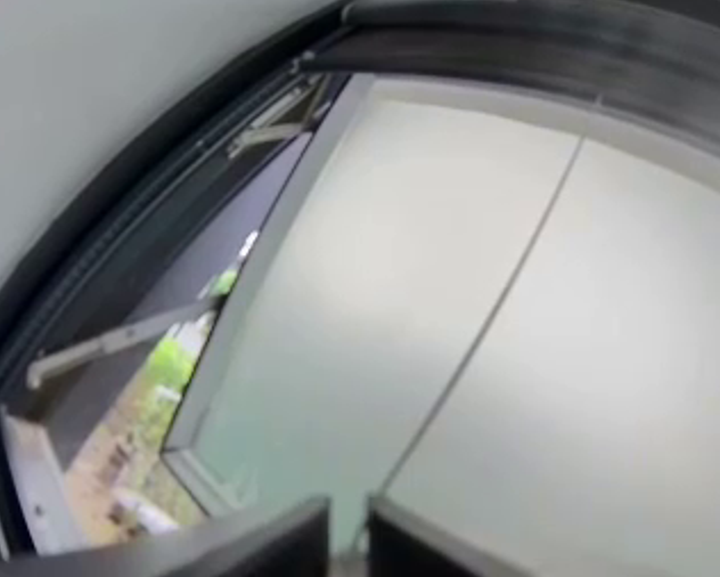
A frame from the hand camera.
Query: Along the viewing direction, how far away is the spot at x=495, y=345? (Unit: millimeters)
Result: It's 379 millimeters away.
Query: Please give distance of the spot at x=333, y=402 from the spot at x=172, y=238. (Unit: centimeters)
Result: About 32.2 centimeters, straight-line.
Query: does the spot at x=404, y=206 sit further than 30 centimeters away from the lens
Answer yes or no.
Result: yes
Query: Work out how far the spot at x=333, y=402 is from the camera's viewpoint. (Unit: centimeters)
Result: 44.1 centimeters from the camera.
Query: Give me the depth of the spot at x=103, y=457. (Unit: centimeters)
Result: It's 160.2 centimeters away.
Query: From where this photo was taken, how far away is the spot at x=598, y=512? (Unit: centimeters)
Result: Roughly 27.7 centimeters from the viewpoint.
